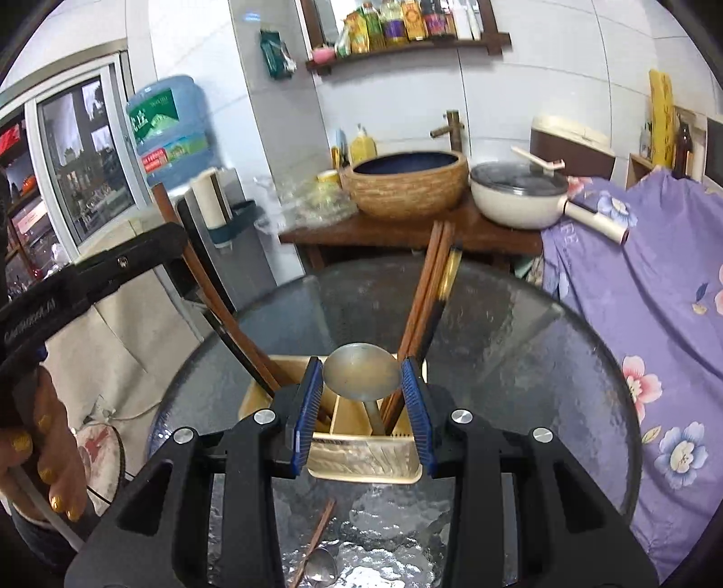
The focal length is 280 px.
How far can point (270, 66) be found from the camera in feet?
2.171

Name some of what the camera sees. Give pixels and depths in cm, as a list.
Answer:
- metal spoon (362,373): 12.2 cm

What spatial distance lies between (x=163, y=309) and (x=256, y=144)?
2.485 ft

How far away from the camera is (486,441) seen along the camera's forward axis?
65mm

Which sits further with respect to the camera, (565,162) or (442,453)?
(565,162)

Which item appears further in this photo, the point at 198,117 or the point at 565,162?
the point at 198,117

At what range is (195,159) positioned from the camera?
72.6 cm

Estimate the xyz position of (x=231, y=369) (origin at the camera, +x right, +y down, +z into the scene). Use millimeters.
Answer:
(-232, 140, 448)

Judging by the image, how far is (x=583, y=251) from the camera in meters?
0.509

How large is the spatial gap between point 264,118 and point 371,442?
0.933 meters

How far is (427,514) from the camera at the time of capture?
22.1 cm

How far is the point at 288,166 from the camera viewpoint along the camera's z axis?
89.3cm

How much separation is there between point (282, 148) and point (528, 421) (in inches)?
39.30

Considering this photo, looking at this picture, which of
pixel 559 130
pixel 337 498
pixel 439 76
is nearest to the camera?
pixel 337 498

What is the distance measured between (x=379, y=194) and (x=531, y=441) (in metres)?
0.719

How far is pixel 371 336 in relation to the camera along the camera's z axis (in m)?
0.456

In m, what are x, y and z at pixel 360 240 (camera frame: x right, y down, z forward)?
(-0.001, -0.146, 0.786)

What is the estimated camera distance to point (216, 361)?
1.545 ft
